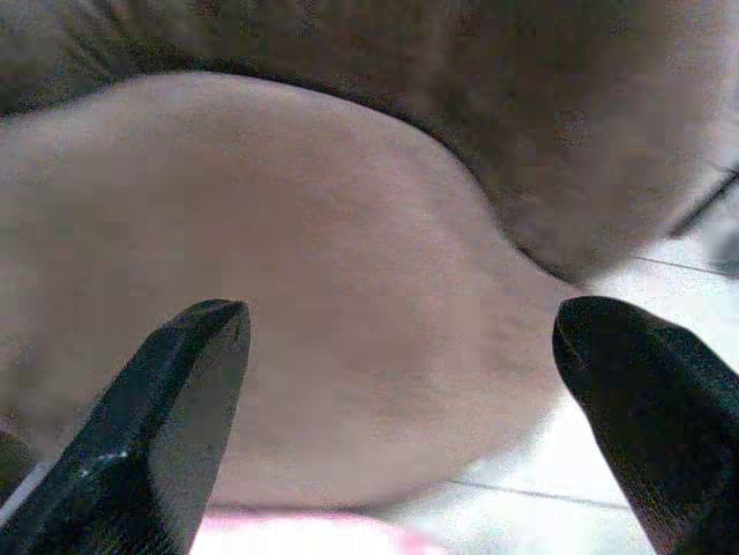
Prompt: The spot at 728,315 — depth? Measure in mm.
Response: 1060 mm

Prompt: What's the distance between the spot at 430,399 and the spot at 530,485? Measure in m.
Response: 0.487 m

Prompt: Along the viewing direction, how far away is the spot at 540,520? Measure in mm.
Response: 764 mm

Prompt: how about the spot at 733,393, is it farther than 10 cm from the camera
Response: nope

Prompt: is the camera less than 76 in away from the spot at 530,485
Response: yep

